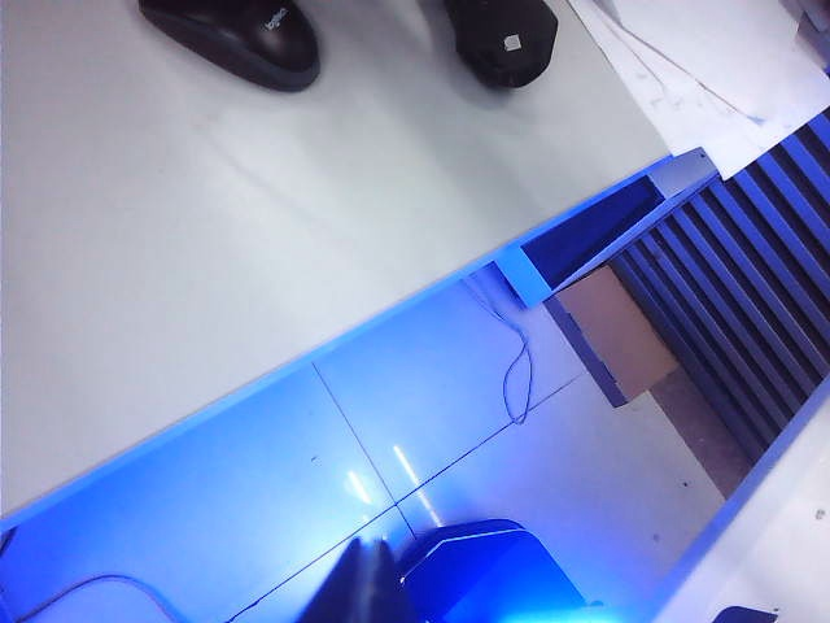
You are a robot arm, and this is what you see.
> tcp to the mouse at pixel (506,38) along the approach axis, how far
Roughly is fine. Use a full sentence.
Projected onto the approach axis, the distance from the fingertips to the mouse at pixel (506,38) comes to 37 centimeters.
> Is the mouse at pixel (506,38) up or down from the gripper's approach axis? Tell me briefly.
Move up.
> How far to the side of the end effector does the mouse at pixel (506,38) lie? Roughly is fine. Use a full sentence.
In the left-right direction, the mouse at pixel (506,38) is displaced from the claw by 6 centimeters to the right.
